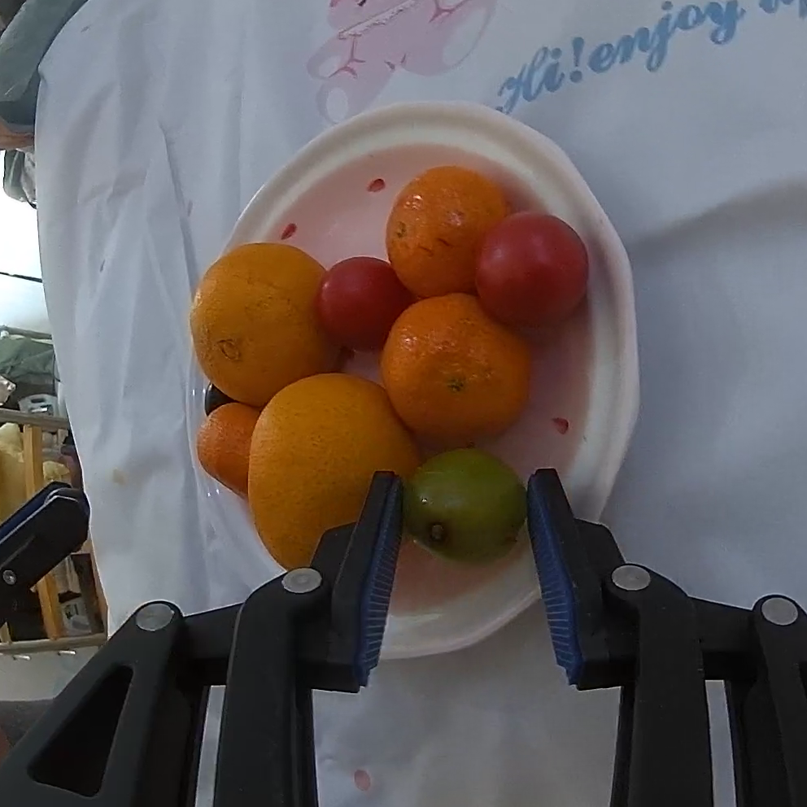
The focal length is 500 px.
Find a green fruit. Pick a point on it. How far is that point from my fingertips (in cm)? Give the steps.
Where the fingertips would meet: at (466, 497), depth ≈ 12.9 cm
Green fruit: at (464, 506), depth ≈ 11.1 cm
Forward = object depth - fingertip depth = 11.1 - 12.9 = -1.8 cm
Right of the fingertips ≈ -0.1 cm
Down from the fingertips ≈ -0.3 cm
Straight-line distance = sqrt(forward^2 + right^2 + down^2) = sqrt((-1.8)^2 + (-0.1)^2 + (-0.3)^2) = 1.8 cm
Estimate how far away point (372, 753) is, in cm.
15.9
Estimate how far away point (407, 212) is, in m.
0.147
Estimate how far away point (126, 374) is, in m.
0.261
